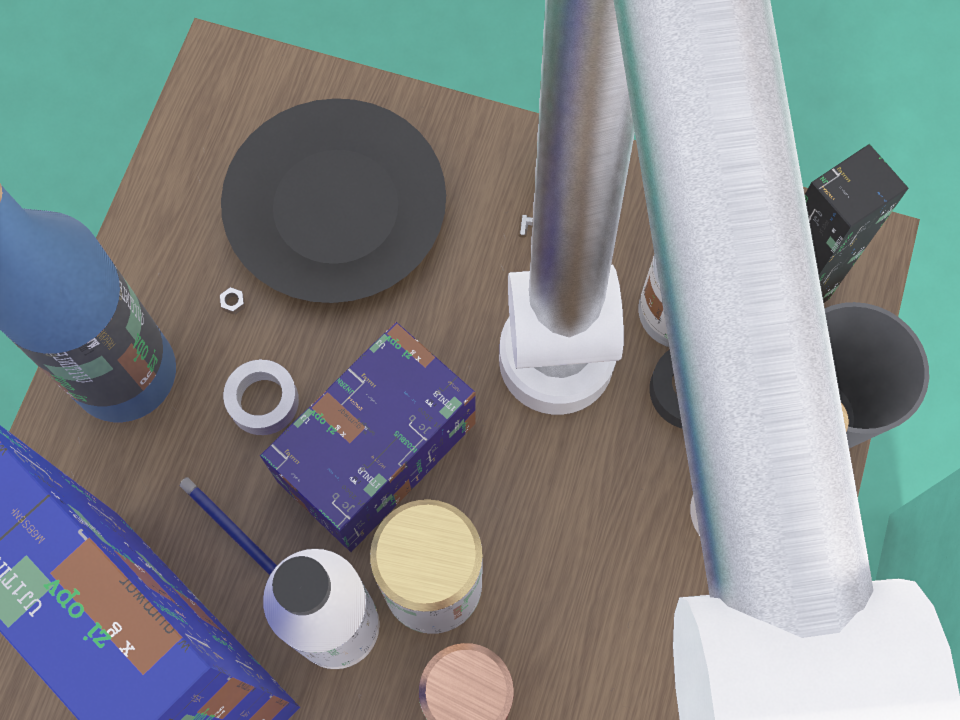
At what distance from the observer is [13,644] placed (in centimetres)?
55.5

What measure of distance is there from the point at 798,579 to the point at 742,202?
4.28 inches

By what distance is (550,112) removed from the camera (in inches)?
23.49

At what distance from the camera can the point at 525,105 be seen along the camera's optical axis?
1886 mm

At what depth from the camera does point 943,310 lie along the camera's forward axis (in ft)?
5.848

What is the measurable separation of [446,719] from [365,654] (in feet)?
0.481

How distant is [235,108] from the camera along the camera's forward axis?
0.973 metres

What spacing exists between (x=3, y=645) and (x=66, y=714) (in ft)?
0.211

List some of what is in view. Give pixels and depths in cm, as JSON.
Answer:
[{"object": "bottle", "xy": [321, 608], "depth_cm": 69.2}, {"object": "can", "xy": [428, 565], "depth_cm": 73.9}]

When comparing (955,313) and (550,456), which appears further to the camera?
(955,313)

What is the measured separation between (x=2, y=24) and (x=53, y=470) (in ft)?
4.705

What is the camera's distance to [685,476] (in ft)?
2.891

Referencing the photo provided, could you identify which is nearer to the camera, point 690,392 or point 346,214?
point 690,392

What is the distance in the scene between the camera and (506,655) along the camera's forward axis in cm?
84.2

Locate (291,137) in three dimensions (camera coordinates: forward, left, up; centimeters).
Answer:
(95.2, 14.2, 16.7)

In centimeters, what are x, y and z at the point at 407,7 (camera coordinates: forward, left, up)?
(194.0, 11.1, 54.0)

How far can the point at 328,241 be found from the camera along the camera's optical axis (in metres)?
0.933

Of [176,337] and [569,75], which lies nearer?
[569,75]
